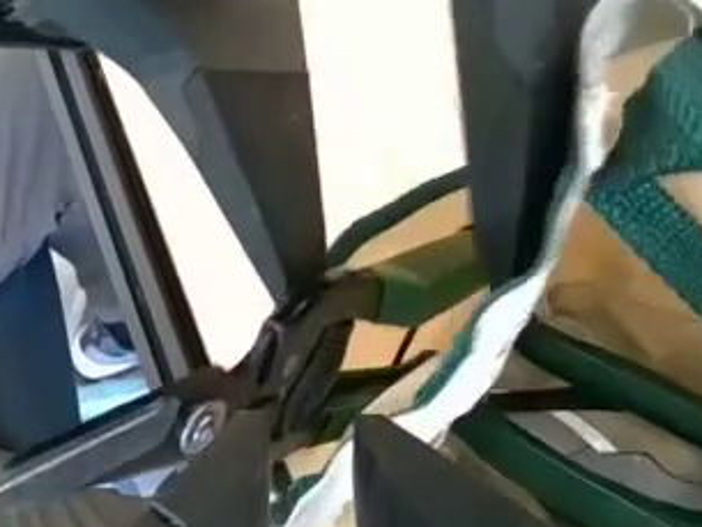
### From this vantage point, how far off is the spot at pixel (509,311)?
12.7 centimetres

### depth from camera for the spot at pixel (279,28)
16.0 centimetres

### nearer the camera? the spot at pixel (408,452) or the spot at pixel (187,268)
the spot at pixel (408,452)

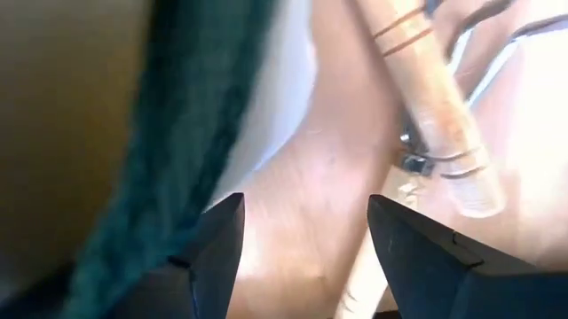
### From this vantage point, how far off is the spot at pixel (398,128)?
11.9 centimetres

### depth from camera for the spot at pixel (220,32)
10.4 centimetres

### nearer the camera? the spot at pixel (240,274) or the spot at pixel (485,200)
the spot at pixel (485,200)

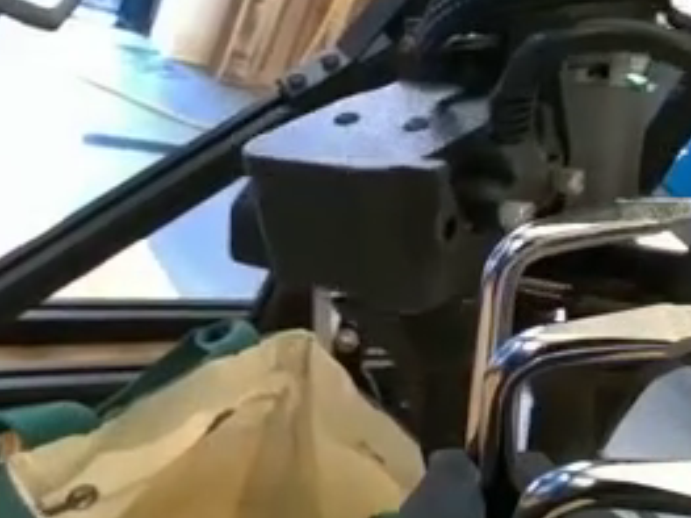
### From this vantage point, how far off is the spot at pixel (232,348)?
32.6 centimetres

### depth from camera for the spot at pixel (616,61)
19.8 centimetres

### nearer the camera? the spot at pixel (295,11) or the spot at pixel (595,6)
the spot at pixel (595,6)

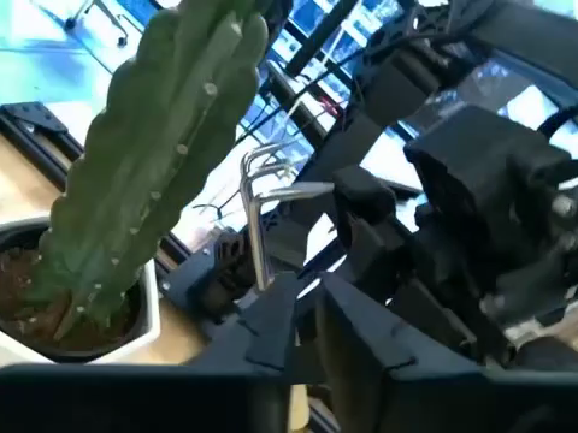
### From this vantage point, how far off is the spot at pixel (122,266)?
23.6 centimetres

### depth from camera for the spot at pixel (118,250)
22.5 centimetres

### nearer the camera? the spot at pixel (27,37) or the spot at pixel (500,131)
the spot at pixel (500,131)

